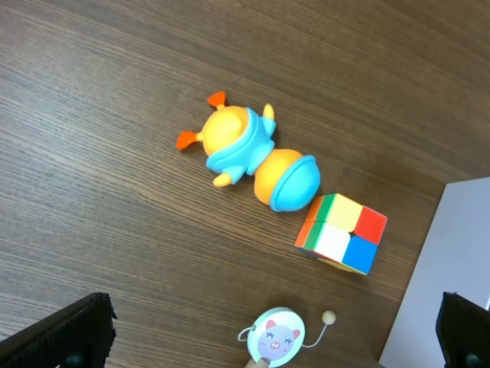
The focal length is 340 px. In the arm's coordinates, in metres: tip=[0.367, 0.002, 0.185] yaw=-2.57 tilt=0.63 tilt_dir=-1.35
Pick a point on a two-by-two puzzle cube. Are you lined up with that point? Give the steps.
Two-by-two puzzle cube: at (342, 229)
Spot straight below the gripper: (216, 258)
Error right in the image ~ 0.091 m
Error up in the image ~ 0.026 m
Image right, in the arm's axes = (cos(yaw), sin(yaw)) = (cos(-2.57), sin(-2.57)) = (-0.841, -0.541)
Image up, in the arm's axes = (-sin(yaw), cos(yaw)) = (0.541, -0.841)
Move = error right * image right + error up * image up = 0.091 * (-0.841, -0.541) + 0.026 * (0.541, -0.841) = (-0.062, -0.071) m
Target = tip + move = (0.367, 0.002) + (-0.062, -0.071) = (0.305, -0.069) m
Length of the move = sqrt((-0.062)**2 + (-0.071)**2) = 0.094 m
Lined up (within 0.02 m)? 0.094 >= 0.02, so no
